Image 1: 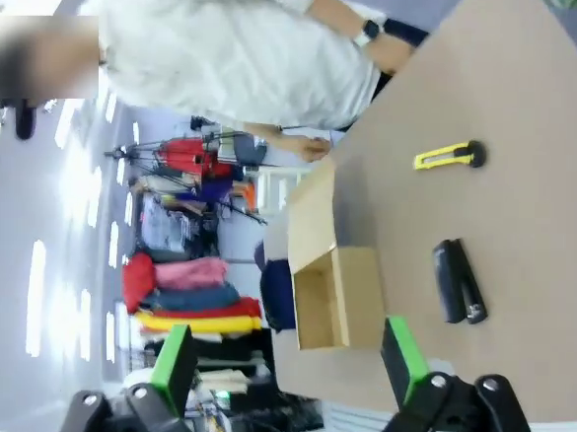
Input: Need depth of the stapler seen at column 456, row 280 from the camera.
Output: 0.43 m
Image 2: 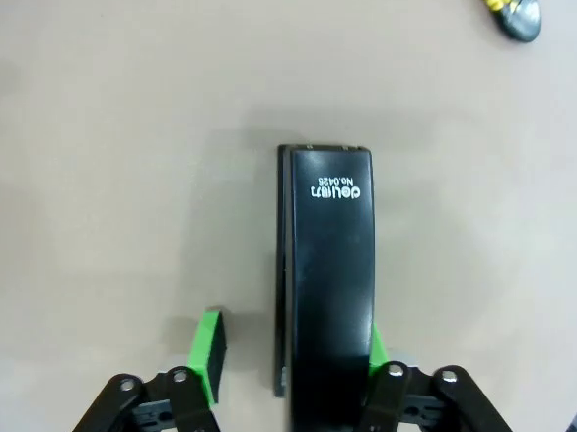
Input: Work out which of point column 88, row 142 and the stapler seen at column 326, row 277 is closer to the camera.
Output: the stapler seen at column 326, row 277
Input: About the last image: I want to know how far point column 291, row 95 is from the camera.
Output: 0.14 m
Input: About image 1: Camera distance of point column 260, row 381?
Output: 2.85 m
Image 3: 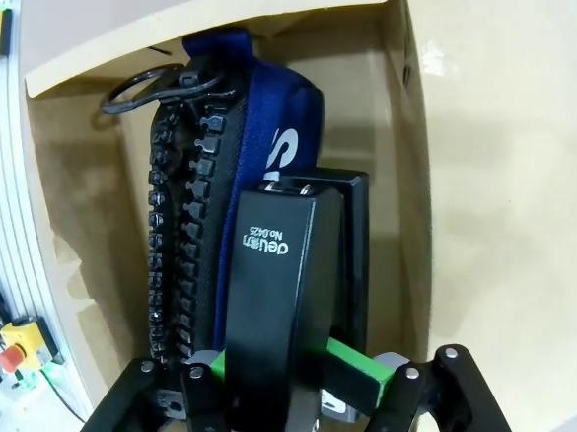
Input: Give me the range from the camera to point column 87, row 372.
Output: 0.18 m
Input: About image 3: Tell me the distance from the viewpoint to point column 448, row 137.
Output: 0.12 m
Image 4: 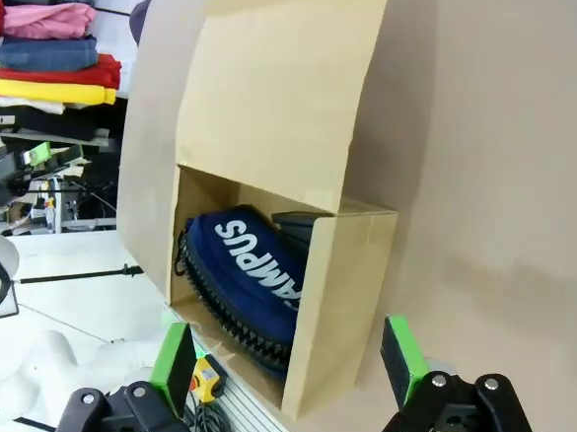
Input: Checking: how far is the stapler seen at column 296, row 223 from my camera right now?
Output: 0.35 m
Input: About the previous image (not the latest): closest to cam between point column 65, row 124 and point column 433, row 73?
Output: point column 433, row 73
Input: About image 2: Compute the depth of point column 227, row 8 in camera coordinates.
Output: 0.13 m
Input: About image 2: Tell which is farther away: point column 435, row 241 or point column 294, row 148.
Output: point column 435, row 241
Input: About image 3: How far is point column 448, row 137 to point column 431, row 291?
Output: 0.06 m
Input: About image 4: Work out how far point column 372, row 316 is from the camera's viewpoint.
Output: 0.31 m
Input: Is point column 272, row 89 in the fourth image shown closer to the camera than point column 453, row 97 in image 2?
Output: no
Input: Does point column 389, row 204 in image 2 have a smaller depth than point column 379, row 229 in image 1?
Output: yes
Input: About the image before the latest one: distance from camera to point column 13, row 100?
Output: 0.38 m
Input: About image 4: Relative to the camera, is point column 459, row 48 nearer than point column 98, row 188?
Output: yes
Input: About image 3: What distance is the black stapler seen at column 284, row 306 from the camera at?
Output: 0.09 m
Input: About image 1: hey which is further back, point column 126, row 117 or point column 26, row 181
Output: point column 126, row 117
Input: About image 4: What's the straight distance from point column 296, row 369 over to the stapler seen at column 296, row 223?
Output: 0.14 m
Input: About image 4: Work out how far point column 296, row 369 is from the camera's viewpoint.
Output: 0.26 m
